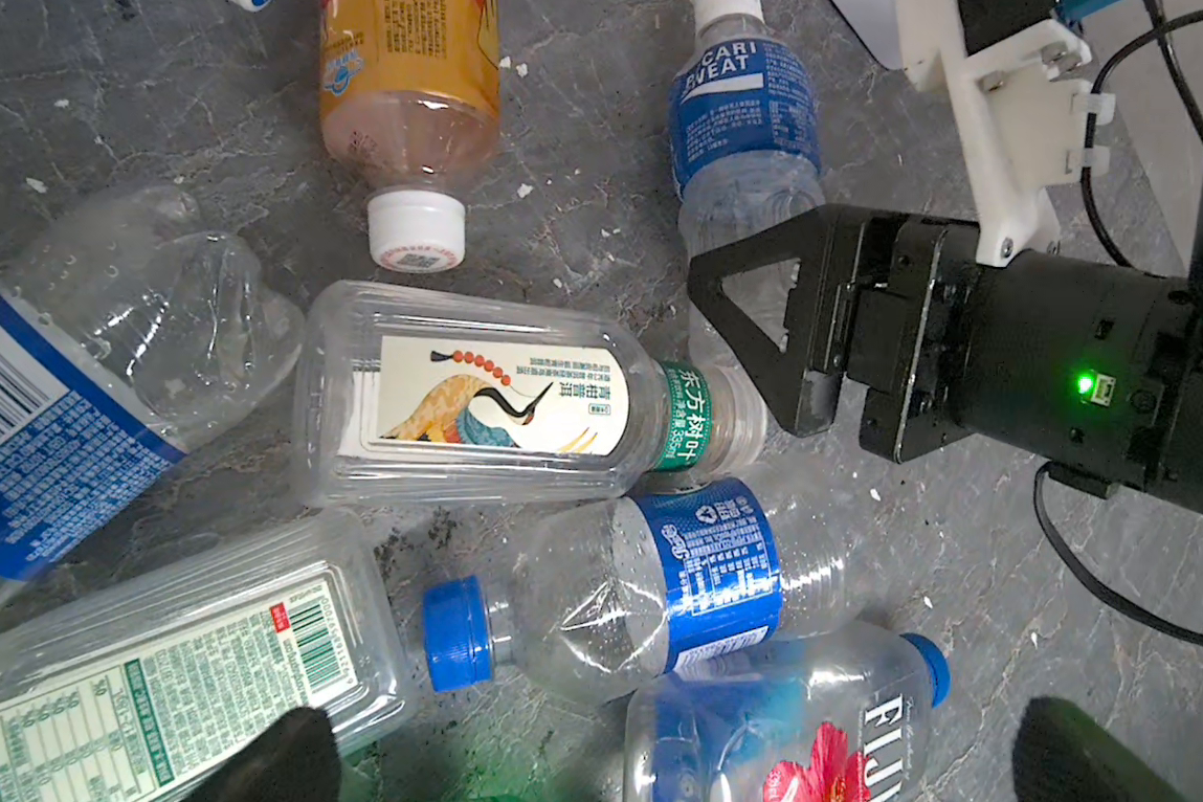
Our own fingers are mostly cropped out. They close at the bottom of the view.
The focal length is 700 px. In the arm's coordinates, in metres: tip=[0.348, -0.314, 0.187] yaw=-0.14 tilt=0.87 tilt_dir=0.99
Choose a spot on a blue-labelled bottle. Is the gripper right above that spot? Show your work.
Blue-labelled bottle: at (642, 585)
Going straight down, the gripper lands at: (465, 663)
Error right in the image: about 0.049 m
Error up in the image: about 0.020 m
Image right, in the arm's axes = (cos(yaw), sin(yaw)) = (cos(-0.14), sin(-0.14)) = (0.990, -0.140)
Image up, in the arm's axes = (-sin(yaw), cos(yaw)) = (0.140, 0.990)
Move = error right * image right + error up * image up = 0.049 * (0.990, -0.140) + 0.020 * (0.140, 0.990) = (0.051, 0.013) m
Target = tip + move = (0.348, -0.314) + (0.051, 0.013) = (0.399, -0.301) m
Distance to move = sqrt(0.051^2 + 0.013^2) = 0.053 m
Lined up (within 0.02 m)? 0.053 >= 0.02, so no
